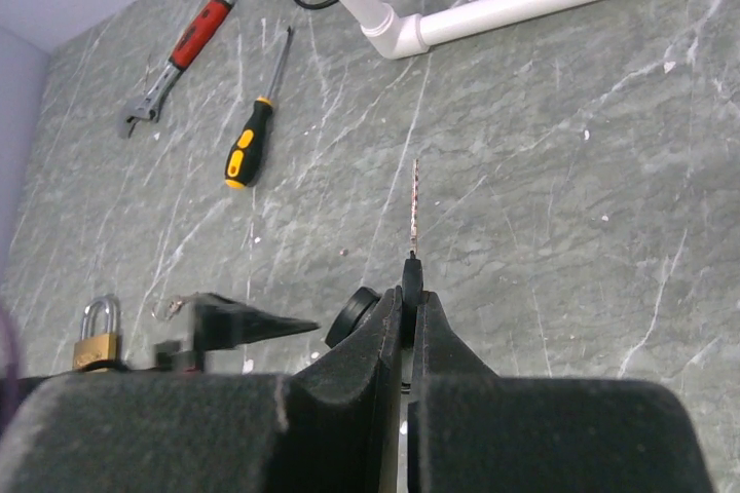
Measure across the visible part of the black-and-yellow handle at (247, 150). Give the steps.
True span ≈ 10.3 cm
Endpoints: (236, 187), (265, 99)
Span in the image = √((265 - 236)² + (187 - 99)²) = 93 px
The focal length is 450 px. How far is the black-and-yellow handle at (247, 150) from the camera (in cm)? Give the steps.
Depth = focal length · true span / span in the image = 450 · 10.3 / 93 = 49.8 cm
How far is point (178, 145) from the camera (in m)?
0.556
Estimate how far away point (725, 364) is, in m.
0.268
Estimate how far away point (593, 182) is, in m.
0.328
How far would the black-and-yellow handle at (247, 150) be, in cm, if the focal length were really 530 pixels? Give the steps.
Depth = focal length · true span / span in the image = 530 · 10.3 / 93 = 58.7 cm
